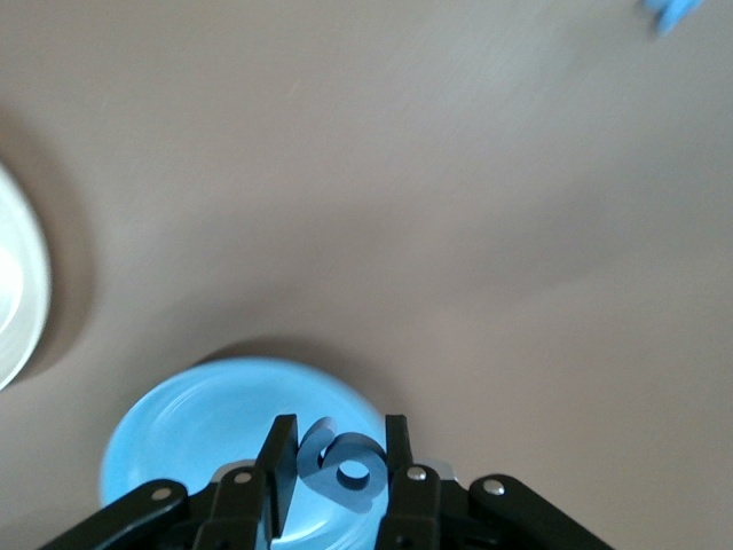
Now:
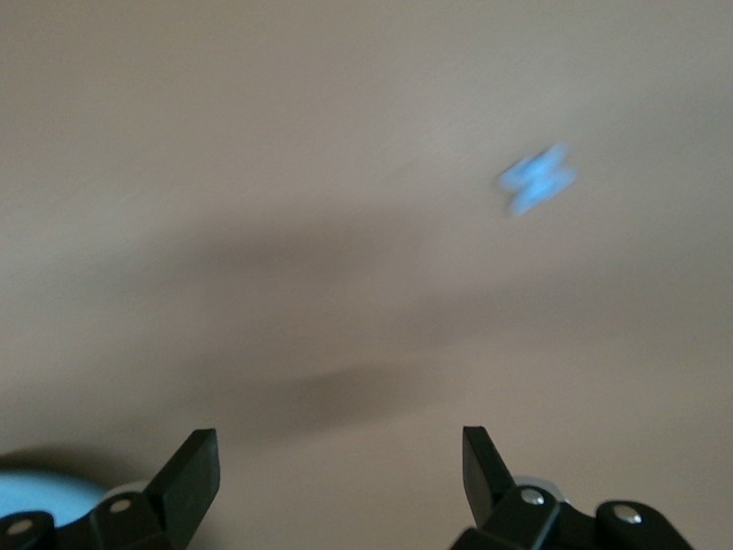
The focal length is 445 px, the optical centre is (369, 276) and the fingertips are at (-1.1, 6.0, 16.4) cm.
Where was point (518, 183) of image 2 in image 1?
[662, 1]
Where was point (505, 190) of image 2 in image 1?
[651, 11]
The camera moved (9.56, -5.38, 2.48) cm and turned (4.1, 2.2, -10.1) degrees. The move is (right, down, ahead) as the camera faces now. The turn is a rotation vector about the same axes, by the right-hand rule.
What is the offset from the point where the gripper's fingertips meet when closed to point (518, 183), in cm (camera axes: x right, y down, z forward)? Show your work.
Match in image 1: (662, 1)
Lens distortion: small
Without the rotation = (662, 1) rotated by (-4.1, -2.2, 10.1) degrees = (666, 99)
Shift in x = 666 − 518 = 148 px
Pixels from centre = 666 − 369 = 297 px
Depth = (focal length × move right − pixels from centre × move ahead) ÷ shift = (445 × 9.56 − 297 × 2.48) ÷ 148 = (4254.2 − 736.56) ÷ 148 = 3517.64 ÷ 148 = 23.8 cm
Right of the camera = (x − centre x) × depth ÷ focal length = (518 − 369) × 23.8 ÷ 445 = 8.0 cm
Down from the camera = (y − centre y) × depth ÷ focal length = (183 − 276) × 23.8 ÷ 445 = -5.0 cm
Offset = (right, down, depth) − fingertips = (8.0, -5.0, 23.8) − (-1.1, 6.0, 16.4) = (9.1, -11.0, 7.4) cm
Between the fingers? no
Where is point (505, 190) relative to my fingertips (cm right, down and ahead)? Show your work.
Match in image 1: (651, 11)
Lens distortion: small
Without the rotation = (651, 11) rotated by (-4.1, -2.2, 10.1) degrees = (655, 106)
Shift in x = 655 − 505 = 150 px
Pixels from centre = 655 − 369 = 286 px
Depth = (focal length × move right − pixels from centre × move ahead) ÷ shift = (445 × 9.56 − 286 × 2.48) ÷ 150 = (4254.2 − 709.28) ÷ 150 = 3544.92 ÷ 150 = 23.6 cm
Right of the camera = (x − centre x) × depth ÷ focal length = (505 − 369) × 23.6 ÷ 445 = 7.2 cm
Down from the camera = (y − centre y) × depth ÷ focal length = (190 − 276) × 23.6 ÷ 445 = -4.6 cm
Offset = (right, down, depth) − fingertips = (7.2, -4.6, 23.6) − (-1.1, 6.0, 16.4) = (8.3, -10.6, 7.2) cm
Between the fingers? no
